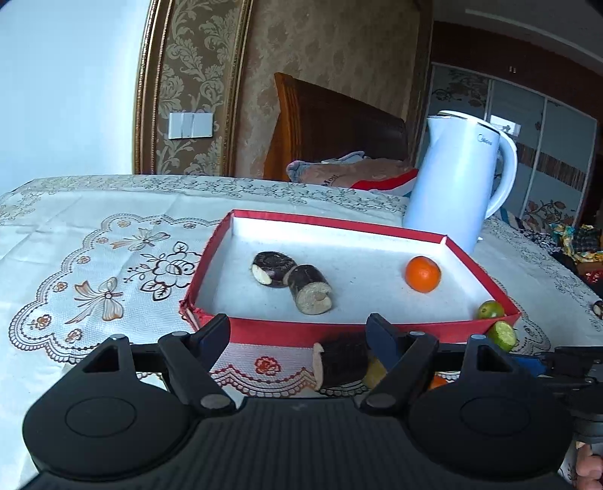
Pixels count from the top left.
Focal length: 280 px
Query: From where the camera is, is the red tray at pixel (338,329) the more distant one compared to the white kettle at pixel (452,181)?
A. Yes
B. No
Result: B.
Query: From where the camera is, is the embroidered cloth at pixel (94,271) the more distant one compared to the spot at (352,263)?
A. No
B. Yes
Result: A.
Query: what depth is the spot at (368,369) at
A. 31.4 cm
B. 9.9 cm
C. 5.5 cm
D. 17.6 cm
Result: D.
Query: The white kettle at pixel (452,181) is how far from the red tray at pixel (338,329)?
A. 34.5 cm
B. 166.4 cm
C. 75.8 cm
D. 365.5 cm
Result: A.
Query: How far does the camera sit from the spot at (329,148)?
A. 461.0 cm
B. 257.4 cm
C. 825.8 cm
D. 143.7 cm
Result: D.
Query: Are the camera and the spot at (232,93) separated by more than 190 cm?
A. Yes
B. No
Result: B.
